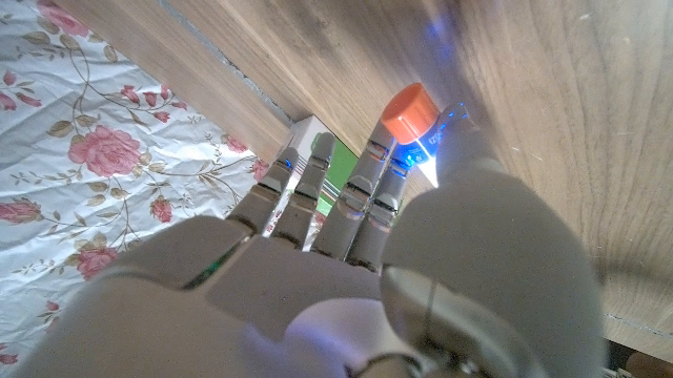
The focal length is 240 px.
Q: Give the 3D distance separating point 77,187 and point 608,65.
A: ~0.611 metres
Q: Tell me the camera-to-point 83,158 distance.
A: ~0.377 metres
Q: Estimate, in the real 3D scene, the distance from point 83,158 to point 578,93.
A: ~0.595 metres
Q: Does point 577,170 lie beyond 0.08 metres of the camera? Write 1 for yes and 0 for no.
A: 1
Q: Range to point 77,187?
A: ~0.377 metres
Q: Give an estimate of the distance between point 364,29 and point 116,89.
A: ~0.468 metres
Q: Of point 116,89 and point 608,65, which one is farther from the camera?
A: Point 116,89
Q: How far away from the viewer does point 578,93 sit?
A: ~0.128 metres
